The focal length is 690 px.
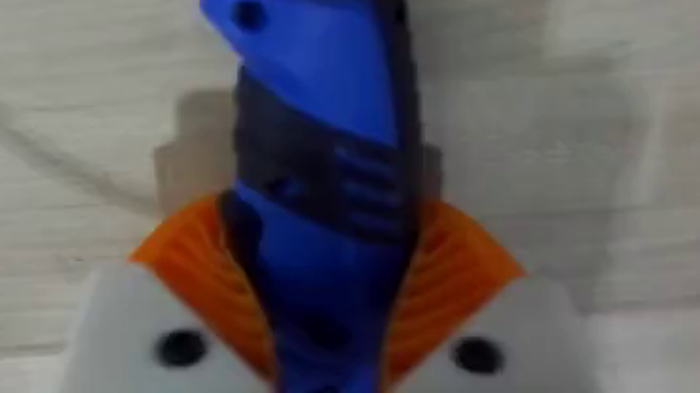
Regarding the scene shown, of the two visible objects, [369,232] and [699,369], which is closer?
[369,232]

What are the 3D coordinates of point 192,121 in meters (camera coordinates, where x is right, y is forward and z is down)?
(-0.043, 0.183, -0.020)

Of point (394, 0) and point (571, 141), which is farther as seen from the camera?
point (571, 141)

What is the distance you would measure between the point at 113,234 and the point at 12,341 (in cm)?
5.8

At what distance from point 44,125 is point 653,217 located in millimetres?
181

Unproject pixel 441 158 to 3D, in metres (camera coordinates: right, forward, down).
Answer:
(0.026, 0.198, -0.011)

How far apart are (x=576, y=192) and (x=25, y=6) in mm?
161

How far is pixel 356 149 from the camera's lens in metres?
0.168

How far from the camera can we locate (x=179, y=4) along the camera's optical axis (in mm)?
165

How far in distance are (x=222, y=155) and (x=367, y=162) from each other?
0.148 ft

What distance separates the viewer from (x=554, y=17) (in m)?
0.178

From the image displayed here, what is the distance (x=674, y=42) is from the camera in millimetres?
185

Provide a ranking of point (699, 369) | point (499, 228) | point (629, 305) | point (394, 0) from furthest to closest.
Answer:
point (699, 369) > point (629, 305) > point (499, 228) > point (394, 0)

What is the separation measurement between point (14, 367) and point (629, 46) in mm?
215

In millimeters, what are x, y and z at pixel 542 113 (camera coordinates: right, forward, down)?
(53, 194, -23)

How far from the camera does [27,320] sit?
0.713 ft

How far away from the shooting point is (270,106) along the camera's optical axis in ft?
0.550

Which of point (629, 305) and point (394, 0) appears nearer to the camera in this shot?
point (394, 0)

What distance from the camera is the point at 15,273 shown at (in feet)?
0.677

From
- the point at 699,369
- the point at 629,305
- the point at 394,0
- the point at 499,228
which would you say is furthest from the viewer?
the point at 699,369

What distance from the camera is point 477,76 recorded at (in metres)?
0.185

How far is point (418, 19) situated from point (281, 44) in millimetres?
37

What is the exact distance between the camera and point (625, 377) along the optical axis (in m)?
0.261
